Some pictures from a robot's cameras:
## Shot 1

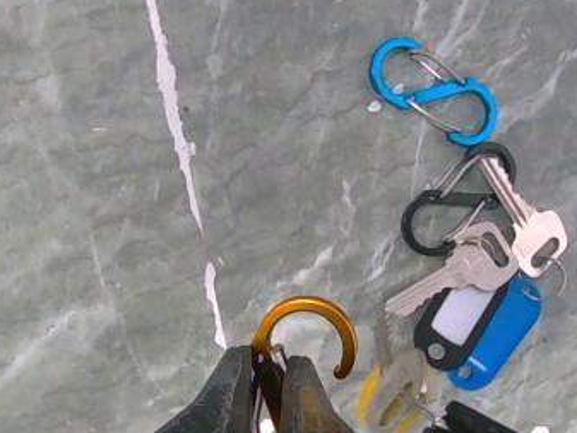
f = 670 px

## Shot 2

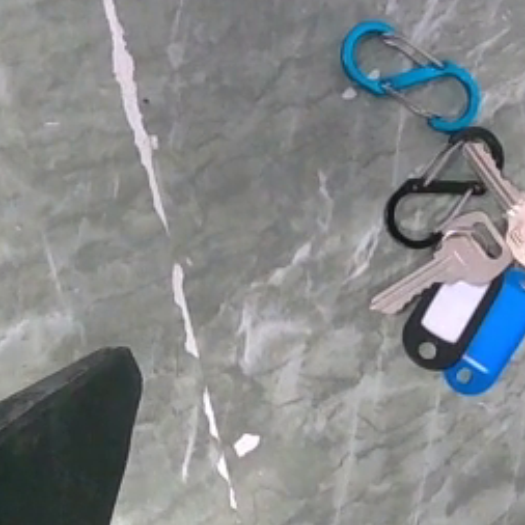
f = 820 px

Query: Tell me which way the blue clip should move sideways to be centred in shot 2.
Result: left
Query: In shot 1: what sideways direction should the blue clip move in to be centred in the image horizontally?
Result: left
